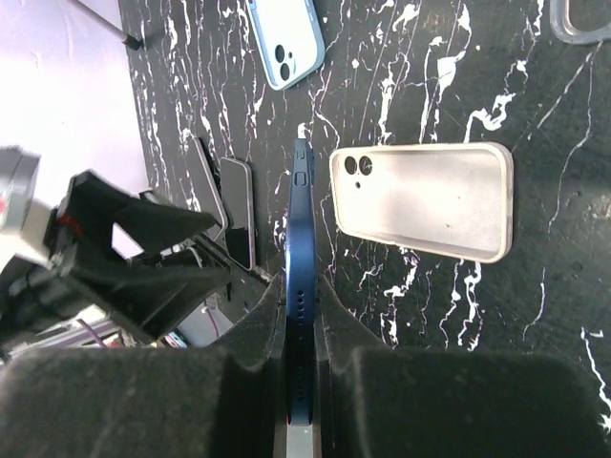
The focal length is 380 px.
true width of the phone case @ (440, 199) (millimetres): 78
